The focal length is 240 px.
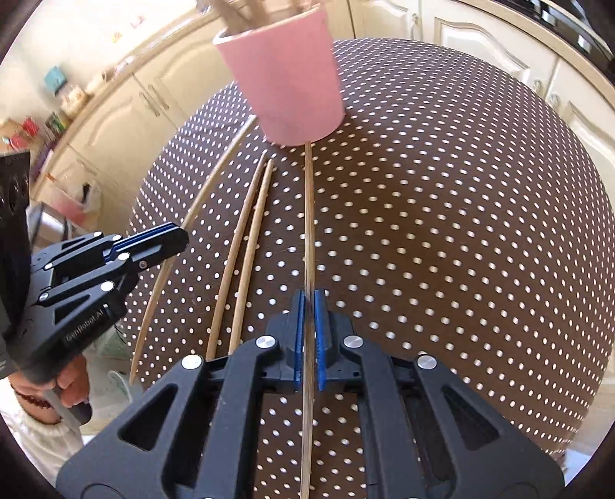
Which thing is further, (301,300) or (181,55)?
(181,55)

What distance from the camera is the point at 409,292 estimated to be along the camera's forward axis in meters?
0.131

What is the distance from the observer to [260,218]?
17.4 cm

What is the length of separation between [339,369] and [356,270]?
80 millimetres

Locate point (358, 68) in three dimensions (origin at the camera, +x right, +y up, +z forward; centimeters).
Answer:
(6.2, 20.4, 22.9)

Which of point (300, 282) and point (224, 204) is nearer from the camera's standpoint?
point (300, 282)

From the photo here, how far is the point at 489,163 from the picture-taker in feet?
0.478

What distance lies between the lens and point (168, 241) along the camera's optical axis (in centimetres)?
12.3

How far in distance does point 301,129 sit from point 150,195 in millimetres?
189

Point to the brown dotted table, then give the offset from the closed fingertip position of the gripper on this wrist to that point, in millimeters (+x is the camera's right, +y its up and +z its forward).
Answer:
[461, 230], offset (103, 41, 6)

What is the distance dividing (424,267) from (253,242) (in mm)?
117

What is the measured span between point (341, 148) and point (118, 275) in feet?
0.591

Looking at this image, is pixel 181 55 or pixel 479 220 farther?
pixel 181 55

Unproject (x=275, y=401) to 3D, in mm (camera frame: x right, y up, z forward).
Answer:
(-20, -101, 119)

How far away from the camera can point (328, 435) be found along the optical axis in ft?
0.344

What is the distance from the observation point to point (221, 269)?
0.547 ft

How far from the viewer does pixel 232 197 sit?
0.628 feet

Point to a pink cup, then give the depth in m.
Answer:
(288,77), 0.135 m

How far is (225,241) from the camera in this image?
176 mm
